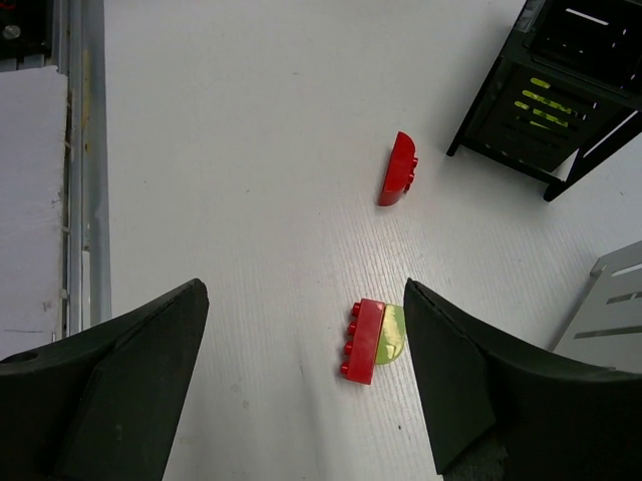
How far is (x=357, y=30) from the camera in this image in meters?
0.44

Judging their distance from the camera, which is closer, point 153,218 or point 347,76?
point 153,218

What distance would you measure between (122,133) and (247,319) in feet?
0.77

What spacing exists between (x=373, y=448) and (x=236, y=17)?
465 mm

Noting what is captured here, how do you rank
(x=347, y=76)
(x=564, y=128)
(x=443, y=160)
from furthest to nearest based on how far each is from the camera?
(x=347, y=76) > (x=443, y=160) > (x=564, y=128)

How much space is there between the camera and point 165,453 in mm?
111

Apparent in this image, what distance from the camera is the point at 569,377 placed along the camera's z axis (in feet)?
0.20

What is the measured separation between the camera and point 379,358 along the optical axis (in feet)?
0.98

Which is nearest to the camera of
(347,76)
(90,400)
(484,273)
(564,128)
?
(90,400)

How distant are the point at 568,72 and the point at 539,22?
45 mm

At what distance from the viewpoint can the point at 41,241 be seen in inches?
14.27

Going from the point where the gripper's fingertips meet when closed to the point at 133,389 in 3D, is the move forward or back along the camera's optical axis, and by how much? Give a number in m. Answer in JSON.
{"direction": "back", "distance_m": 0.057}

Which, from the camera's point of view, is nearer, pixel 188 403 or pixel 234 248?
pixel 188 403

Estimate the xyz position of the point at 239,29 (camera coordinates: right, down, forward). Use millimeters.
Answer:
(-93, -245, 440)

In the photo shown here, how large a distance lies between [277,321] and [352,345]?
7.3cm

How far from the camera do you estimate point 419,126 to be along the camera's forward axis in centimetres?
39.7

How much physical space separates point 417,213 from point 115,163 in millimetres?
302

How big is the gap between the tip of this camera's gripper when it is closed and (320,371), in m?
0.20

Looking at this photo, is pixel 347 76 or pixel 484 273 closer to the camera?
pixel 484 273

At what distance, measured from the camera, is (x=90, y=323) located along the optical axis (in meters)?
0.34

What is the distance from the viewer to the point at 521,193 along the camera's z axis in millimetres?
373

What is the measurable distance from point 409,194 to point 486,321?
5.22 inches

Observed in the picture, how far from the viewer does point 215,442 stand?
12.24 inches

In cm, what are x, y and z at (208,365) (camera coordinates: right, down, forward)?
(-9.5, 10.0, 32.9)

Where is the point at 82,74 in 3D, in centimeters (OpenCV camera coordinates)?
(-26.5, -19.1, 43.1)

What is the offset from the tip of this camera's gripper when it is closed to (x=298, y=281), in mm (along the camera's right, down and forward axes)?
(-14, 14, 201)

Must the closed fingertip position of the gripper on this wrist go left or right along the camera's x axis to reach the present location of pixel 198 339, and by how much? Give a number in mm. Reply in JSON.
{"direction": "left", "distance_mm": 38}
